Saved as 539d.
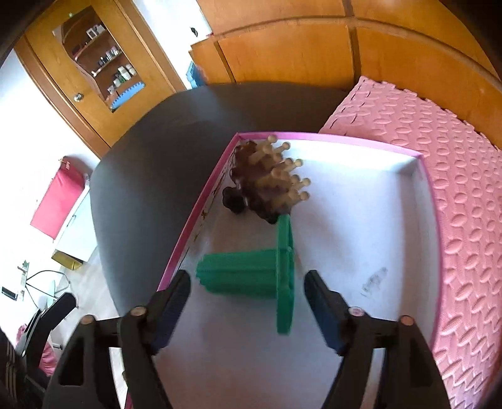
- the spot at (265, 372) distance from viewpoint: 10.1 centimetres
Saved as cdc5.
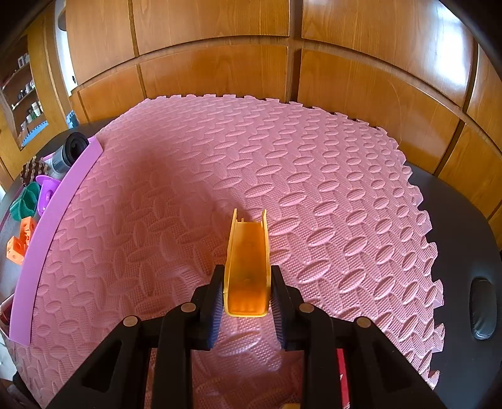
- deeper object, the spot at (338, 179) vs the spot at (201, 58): the spot at (201, 58)
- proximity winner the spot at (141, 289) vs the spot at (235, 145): the spot at (141, 289)
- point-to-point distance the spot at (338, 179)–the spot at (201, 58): 36.7 centimetres
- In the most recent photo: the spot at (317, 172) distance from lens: 19.3 centimetres
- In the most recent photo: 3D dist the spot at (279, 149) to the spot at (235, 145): 5.2 centimetres
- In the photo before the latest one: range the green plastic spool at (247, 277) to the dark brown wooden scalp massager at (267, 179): 6.0 centimetres
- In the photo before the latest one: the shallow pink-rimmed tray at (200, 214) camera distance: 15.6 centimetres
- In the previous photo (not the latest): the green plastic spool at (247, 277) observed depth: 10.5 centimetres
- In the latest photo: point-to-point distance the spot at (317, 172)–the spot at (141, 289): 19.7 centimetres
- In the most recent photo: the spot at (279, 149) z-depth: 21.7 centimetres
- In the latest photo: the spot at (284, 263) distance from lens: 13.4 centimetres
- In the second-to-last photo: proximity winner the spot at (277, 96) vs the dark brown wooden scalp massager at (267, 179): the dark brown wooden scalp massager at (267, 179)
